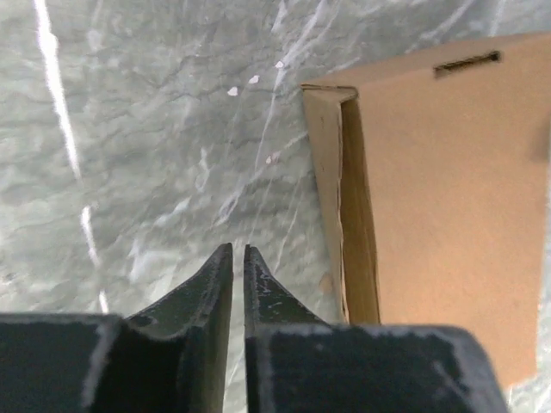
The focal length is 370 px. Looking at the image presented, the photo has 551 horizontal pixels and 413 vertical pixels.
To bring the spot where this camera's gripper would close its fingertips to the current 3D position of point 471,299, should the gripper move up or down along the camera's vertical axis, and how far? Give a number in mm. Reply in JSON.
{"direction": "down", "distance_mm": 25}

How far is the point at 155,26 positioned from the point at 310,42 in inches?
2.64

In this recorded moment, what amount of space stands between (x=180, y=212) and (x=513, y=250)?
156 millimetres

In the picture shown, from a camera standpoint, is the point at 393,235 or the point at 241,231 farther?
the point at 241,231

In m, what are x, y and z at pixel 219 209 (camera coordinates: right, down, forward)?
(-0.027, 0.001, 0.175)

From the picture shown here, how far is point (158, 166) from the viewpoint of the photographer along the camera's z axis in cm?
16.0

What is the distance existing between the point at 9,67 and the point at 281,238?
0.137 meters

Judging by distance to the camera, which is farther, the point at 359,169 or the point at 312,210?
the point at 312,210

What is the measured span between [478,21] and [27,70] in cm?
21.0

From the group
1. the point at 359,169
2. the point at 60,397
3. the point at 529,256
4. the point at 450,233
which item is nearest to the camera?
the point at 60,397

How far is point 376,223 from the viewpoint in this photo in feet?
0.475

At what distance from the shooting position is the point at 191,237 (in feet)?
0.573

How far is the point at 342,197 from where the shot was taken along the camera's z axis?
0.512 feet

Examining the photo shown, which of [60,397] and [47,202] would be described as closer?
[60,397]

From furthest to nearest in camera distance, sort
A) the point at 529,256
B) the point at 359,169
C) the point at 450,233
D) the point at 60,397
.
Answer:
1. the point at 529,256
2. the point at 450,233
3. the point at 359,169
4. the point at 60,397

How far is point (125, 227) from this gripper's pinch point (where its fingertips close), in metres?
0.055

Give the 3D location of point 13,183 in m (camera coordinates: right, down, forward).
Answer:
(-0.105, -0.009, 0.142)

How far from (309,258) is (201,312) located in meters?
0.126

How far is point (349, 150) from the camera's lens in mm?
139

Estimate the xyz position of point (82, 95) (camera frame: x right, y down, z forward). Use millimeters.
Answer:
(-76, -43, 141)

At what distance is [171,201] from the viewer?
0.546 ft

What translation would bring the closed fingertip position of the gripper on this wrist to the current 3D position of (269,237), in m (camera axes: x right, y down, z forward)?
(0.012, -0.003, 0.041)

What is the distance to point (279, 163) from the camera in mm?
179

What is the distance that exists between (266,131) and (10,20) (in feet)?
0.348

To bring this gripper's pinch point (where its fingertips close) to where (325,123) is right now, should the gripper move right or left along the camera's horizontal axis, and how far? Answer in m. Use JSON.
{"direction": "right", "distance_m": 0.034}

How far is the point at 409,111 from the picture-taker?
0.134 m

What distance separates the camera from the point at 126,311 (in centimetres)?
17.4
